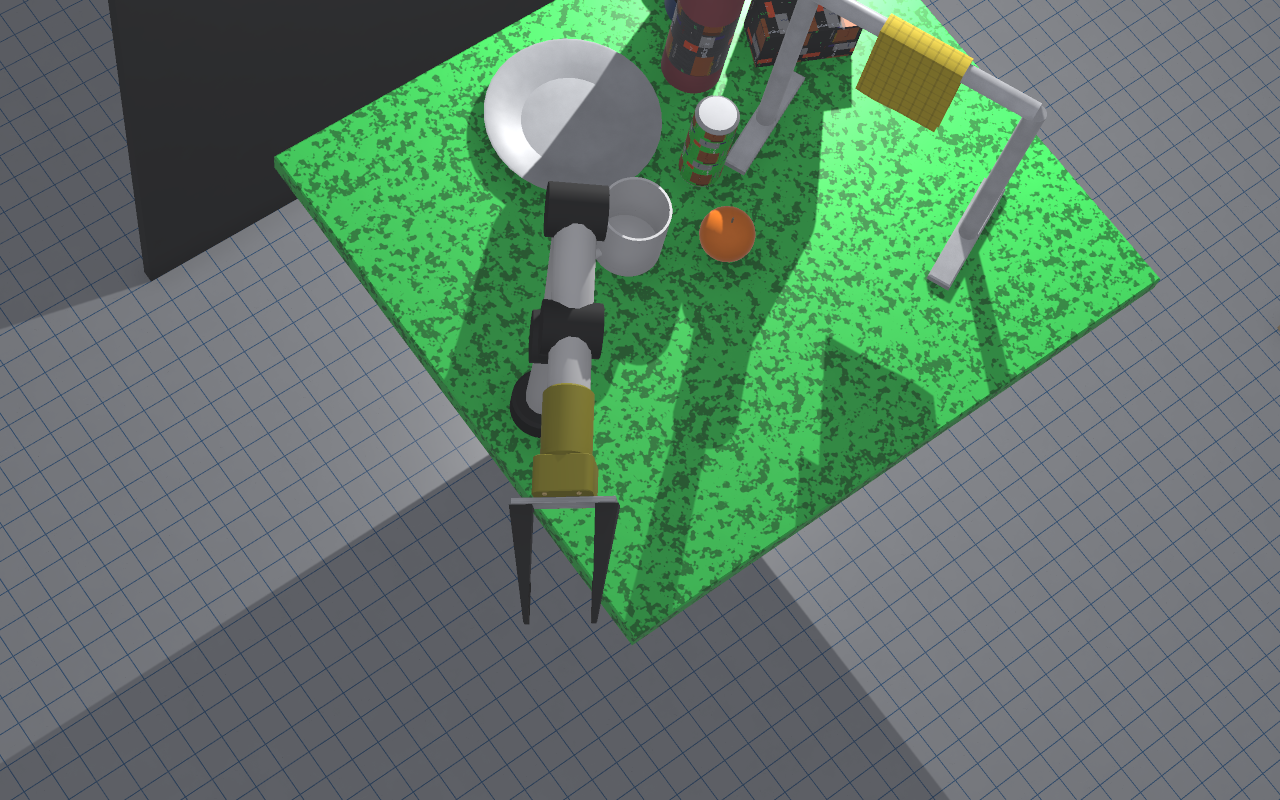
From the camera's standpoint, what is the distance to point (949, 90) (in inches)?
100.25

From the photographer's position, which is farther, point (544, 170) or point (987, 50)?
point (987, 50)

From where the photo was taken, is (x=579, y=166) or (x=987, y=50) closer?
(x=579, y=166)

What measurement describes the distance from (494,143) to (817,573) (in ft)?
3.69

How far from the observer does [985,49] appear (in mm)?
4017

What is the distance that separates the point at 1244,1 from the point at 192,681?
7.267 feet

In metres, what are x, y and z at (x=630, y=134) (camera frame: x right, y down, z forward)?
(-0.011, -0.321, 2.775)

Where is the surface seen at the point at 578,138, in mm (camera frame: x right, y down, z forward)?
(-74, -315, 2767)

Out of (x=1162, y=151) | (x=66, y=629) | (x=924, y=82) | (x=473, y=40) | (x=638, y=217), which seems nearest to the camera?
(x=924, y=82)

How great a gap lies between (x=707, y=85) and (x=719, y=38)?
0.11m

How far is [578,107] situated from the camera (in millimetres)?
2784

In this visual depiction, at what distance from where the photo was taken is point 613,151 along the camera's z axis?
2.77 m

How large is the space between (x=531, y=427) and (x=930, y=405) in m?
0.48

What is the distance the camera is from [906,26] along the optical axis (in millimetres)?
2529

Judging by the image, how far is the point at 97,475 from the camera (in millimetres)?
3488

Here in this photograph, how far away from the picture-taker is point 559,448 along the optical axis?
225.7cm

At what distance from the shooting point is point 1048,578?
3.64 metres
